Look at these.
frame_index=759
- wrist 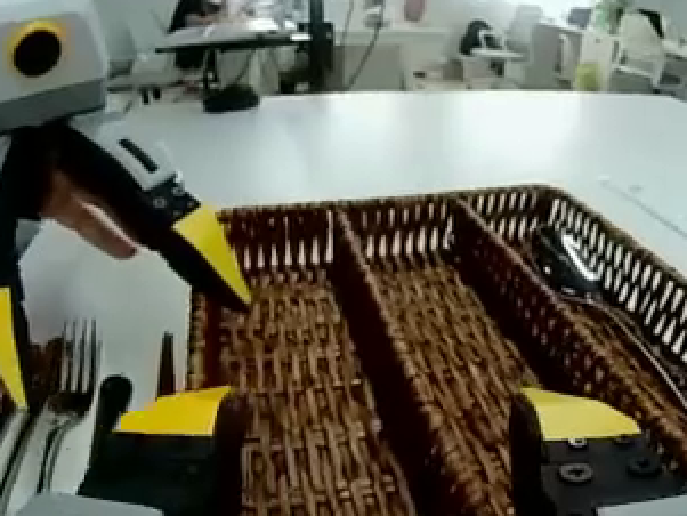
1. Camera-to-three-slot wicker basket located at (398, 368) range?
It's roughly 0.198 m from the lens.
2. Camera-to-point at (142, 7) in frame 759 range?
Roughly 3.670 m.
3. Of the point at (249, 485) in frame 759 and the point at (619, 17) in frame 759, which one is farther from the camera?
The point at (619, 17) in frame 759 is more distant.
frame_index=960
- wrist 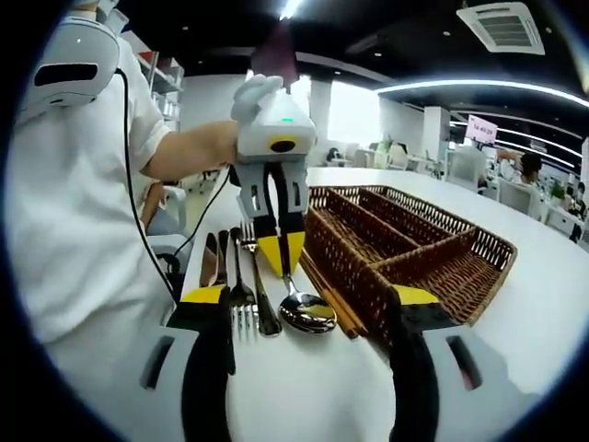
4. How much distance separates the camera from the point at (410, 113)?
About 5.100 m from the camera.
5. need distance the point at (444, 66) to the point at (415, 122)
My estimate is 2.845 m.
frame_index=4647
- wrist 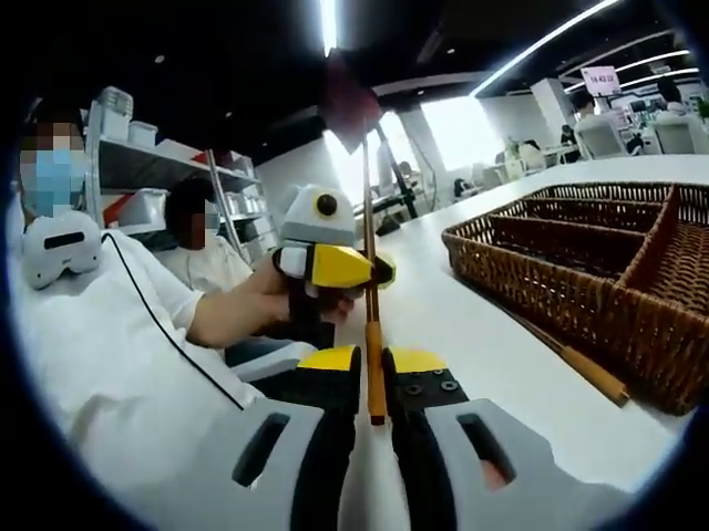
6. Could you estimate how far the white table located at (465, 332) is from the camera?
0.172 m, roughly.
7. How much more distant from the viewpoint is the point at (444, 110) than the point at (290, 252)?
Something like 3.991 m.
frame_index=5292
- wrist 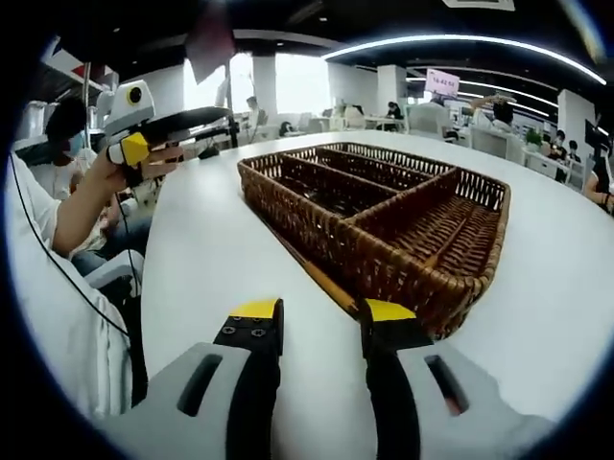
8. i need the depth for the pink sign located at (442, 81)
The depth is 1.935 m.
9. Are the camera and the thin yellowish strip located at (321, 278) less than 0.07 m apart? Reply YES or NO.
NO
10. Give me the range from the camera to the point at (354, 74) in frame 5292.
Maybe 4.765 m.
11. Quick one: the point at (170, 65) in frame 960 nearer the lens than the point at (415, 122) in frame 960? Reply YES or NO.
YES
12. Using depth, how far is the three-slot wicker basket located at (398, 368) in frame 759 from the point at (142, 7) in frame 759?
About 4.535 m.
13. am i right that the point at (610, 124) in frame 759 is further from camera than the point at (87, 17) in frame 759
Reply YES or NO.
YES
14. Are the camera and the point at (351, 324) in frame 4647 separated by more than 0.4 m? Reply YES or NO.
NO
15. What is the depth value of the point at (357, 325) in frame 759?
Around 0.260 m.
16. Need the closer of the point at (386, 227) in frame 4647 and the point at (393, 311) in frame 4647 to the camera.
Should be the point at (393, 311) in frame 4647.
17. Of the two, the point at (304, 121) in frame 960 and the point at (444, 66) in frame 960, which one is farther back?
The point at (444, 66) in frame 960 is further.
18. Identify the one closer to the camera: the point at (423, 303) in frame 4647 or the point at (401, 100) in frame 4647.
Going with the point at (423, 303) in frame 4647.
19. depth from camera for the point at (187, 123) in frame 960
The camera is 3.568 m from the point at (187, 123) in frame 960.
